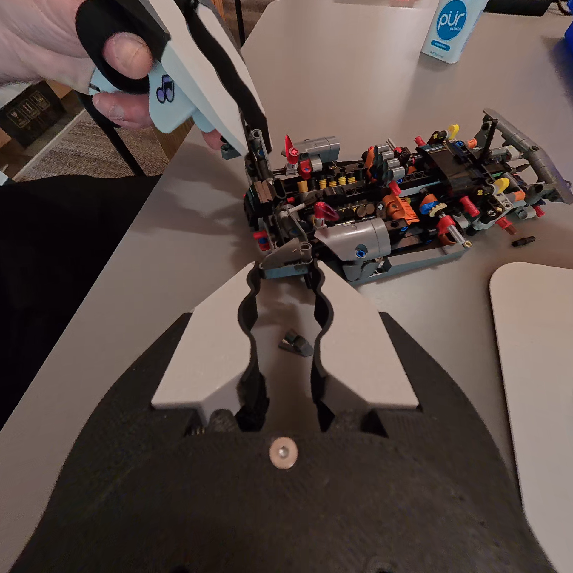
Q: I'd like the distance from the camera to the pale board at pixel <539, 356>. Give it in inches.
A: 6.3 in
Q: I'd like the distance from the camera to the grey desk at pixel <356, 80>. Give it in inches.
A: 12.0 in
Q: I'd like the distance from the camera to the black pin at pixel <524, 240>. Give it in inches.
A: 7.7 in
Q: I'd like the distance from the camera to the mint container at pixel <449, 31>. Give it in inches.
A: 11.5 in
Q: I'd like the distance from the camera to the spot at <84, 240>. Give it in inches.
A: 9.7 in
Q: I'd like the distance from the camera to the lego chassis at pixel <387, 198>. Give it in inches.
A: 7.0 in
